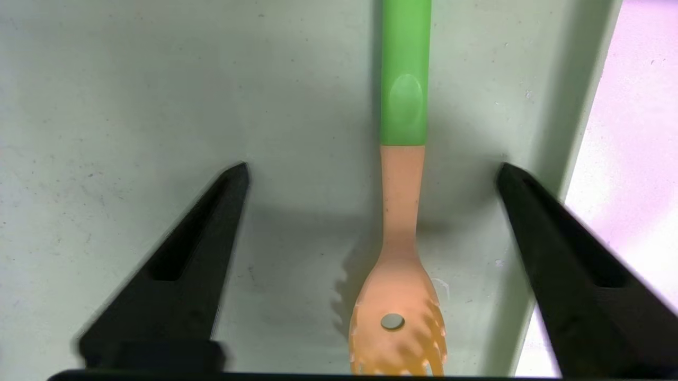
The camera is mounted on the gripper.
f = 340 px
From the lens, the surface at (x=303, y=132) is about 12.2 cm away.
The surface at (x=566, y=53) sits 11.2 cm from the camera.
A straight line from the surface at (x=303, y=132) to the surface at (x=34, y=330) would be 14.9 cm long.
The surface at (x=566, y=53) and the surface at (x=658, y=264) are 9.6 cm apart.
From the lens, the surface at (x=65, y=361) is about 15.4 cm away.
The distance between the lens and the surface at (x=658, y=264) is 13.8 cm.
